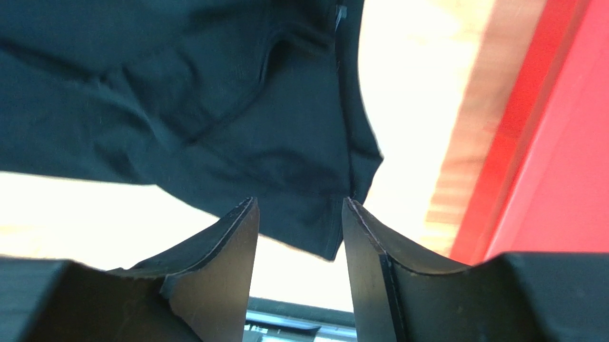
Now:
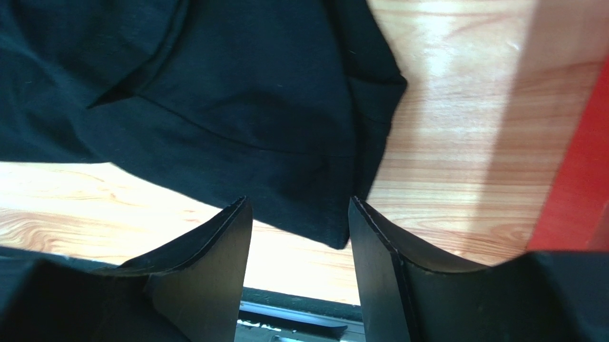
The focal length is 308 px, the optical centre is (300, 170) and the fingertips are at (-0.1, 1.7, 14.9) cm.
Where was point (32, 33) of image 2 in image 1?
[141, 97]
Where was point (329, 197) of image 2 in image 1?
[330, 227]
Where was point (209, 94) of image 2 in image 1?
[251, 148]
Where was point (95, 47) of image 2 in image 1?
[183, 111]
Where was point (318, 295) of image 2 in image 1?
[301, 300]
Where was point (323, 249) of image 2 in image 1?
[319, 264]
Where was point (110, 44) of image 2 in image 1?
[193, 110]
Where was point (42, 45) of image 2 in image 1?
[149, 106]
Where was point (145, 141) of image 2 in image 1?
[193, 175]
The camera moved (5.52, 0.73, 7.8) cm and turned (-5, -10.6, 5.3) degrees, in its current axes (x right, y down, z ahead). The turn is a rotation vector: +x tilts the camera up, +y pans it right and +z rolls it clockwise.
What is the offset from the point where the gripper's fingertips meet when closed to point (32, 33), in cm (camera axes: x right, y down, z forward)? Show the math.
Same point in image 1: (141, 97)
Lens distortion: small
Corrected for the turn = (141, 97) rotated by (5, 10.6, -5.3) degrees = (198, 86)
Parallax in x = 198 - 32 = 166 px
Pixels from centre = 198 - 300 = -102 px
Depth = (focal length × move right - pixels from centre × move ahead) / parallax = (308 × 5.52 - (-102) × 7.8) / 166 = (1700.16 - (-795.6)) / 166 = 2495.76 / 166 = 15.0 cm
Right of the camera ≈ -13.2 cm
Down from the camera ≈ -6.8 cm
From the fingertips = (right, down, depth) - fingertips = (-13.2, -6.8, 15.0) - (-0.1, 1.7, 14.9) = (-13.1, -8.5, 0.1) cm
Between the fingers? no
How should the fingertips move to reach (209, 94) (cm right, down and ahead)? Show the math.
Same point in image 1: (251, 148)
Lens distortion: small
Corrected for the turn = (251, 148) rotated by (5, 10.6, -5.3) degrees = (305, 123)
Parallax in x = 305 - 209 = 96 px
Pixels from centre = 305 - 300 = 5 px
Depth = (focal length × move right - pixels from centre × move ahead) / parallax = (308 × 5.52 - 5 × 7.8) / 96 = (1700.16 - 39) / 96 = 1661.16 / 96 = 17.3 cm
Right of the camera = (x - centre x) × depth / focal length = (209 - 300) × 17.3 / 308 = -5.1 cm
Down from the camera = (y - centre y) × depth / focal length = (94 - 170) × 17.3 / 308 = -4.3 cm
From the fingertips = (right, down, depth) - fingertips = (-5.1, -4.3, 17.3) - (-0.1, 1.7, 14.9) = (-5.0, -6.0, 2.4) cm
Between the fingers? no
